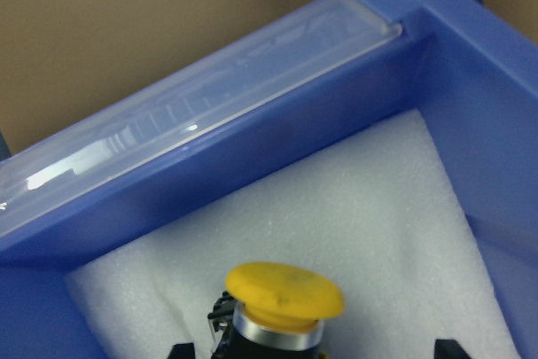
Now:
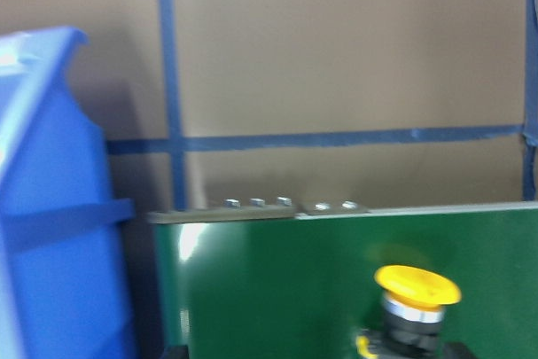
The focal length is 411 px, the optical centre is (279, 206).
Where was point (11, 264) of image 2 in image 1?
out of view
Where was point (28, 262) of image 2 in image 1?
out of view
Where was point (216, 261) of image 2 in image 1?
out of view
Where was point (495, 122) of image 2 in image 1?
out of view
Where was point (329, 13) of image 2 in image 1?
out of view
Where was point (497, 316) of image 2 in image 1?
out of view
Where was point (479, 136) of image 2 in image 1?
out of view
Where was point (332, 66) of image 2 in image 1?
out of view
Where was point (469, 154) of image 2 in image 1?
out of view
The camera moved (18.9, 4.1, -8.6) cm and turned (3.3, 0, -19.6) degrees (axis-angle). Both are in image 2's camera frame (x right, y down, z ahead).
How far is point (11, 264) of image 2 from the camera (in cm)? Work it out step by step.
Match in image 1: out of view, so can't triangulate
Depth by eye ≈ 15.7 cm
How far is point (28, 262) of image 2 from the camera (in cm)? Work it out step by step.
Match in image 1: out of view, so can't triangulate
Depth by eye ≈ 16.8 cm
